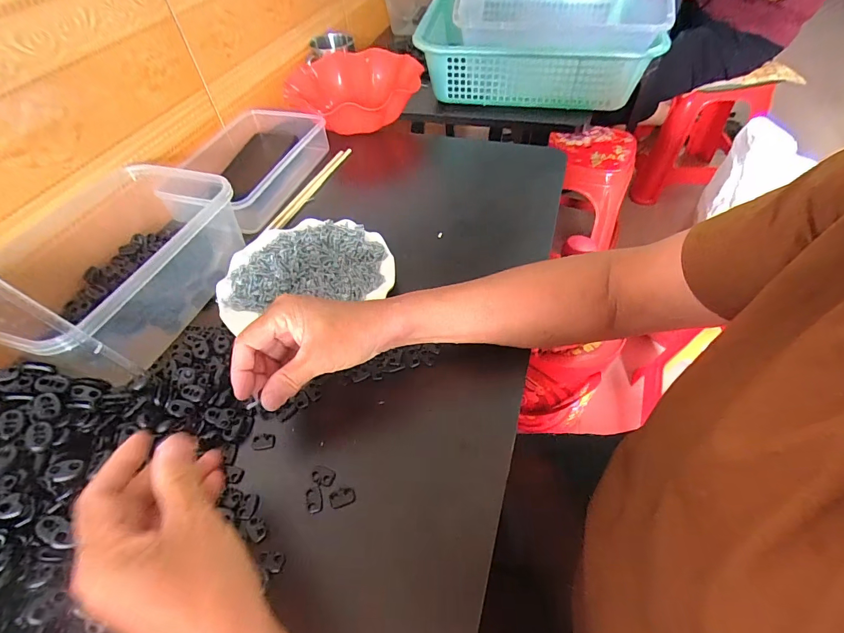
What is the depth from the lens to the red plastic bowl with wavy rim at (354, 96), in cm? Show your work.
Opposite edges: (284, 99), (421, 84)
Actual span parallel to the image plane ~ 23.4 cm
Span in pixels = sqrt((421 - 284)**2 + (99 - 84)**2) = 138 px
Focal length ~ 410 px
Depth = focal length * actual span / span in pixels = 410 * 23.4 / 138 = 69.5 cm
